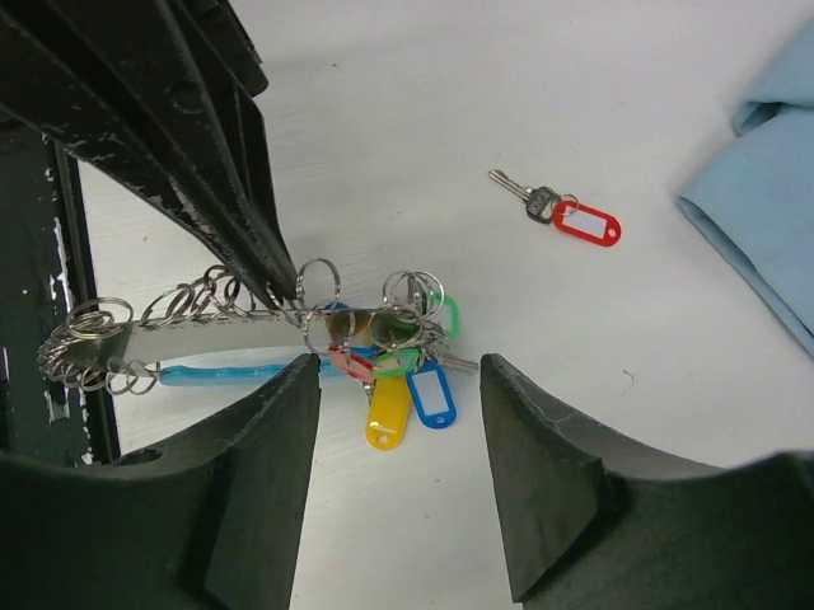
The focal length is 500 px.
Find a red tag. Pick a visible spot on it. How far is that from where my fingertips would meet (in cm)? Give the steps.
Where the fingertips would meet: at (400, 363), depth ≈ 14.9 cm
Red tag: at (575, 219), depth ≈ 32.5 cm
Forward = object depth − fingertip depth = 32.5 − 14.9 = 17.6 cm
Right of the fingertips ≈ 11.3 cm
Down from the fingertips ≈ -7.4 cm
Total distance = √(forward² + right² + down²) = √(17.6² + 11.3² + (-7.4)²) = 22.2 cm
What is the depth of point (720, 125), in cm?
35.0
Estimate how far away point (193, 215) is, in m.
0.15
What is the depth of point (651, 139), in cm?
34.3
